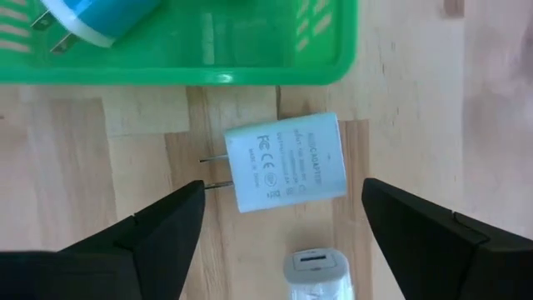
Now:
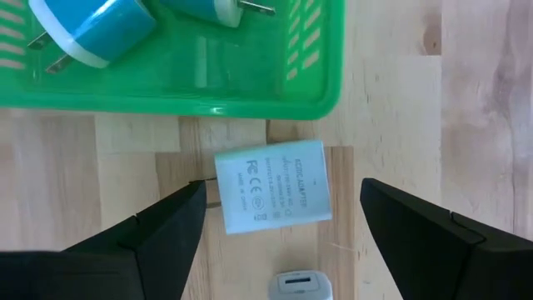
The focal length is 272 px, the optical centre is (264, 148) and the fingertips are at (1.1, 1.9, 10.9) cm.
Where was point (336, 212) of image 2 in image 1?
[351, 188]
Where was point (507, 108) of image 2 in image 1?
out of view
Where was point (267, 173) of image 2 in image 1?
[279, 148]
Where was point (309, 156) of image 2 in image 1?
[322, 130]
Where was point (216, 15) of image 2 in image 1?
out of view
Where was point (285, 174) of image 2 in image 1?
[298, 148]
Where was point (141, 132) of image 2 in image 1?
[150, 114]
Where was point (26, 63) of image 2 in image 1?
[31, 46]
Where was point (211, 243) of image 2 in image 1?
[225, 223]
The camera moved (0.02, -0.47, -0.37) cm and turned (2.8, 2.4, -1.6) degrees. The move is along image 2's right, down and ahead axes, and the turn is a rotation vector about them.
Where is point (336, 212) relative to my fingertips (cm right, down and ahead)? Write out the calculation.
Match in image 1: (351, 188)
Lens distortion: small
With the camera's turn undone = (351, 188) rotated by (-2.8, -2.4, 1.6) degrees = (338, 203)
Disparity in y = 203 - 212 = -9 px, too small to triangulate
Estimated depth ≈ 13.8 cm
Right of the camera = (x - centre x) · depth / focal length = (336 - 264) · 13.8 / 272 = 3.7 cm
Down from the camera = (y - centre y) · depth / focal length = (212 - 148) · 13.8 / 272 = 3.2 cm
Offset = (right, down, depth) - fingertips = (3.7, 3.2, 13.8) - (1.1, 1.9, 10.9) = (2.6, 1.3, 2.9) cm
If I closed now, would that point be between the fingertips? no
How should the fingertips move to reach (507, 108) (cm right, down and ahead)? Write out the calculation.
Match in image 1: out of view, so can't triangulate
Estimated depth ≈ 13.3 cm
Right of the camera ≈ 12.1 cm
Down from the camera ≈ -2.0 cm
Offset = (right, down, depth) - fingertips = (12.1, -2.0, 13.3) - (1.1, 1.9, 10.9) = (11.0, -3.9, 2.4) cm
If I closed now, would that point be between the fingertips? no
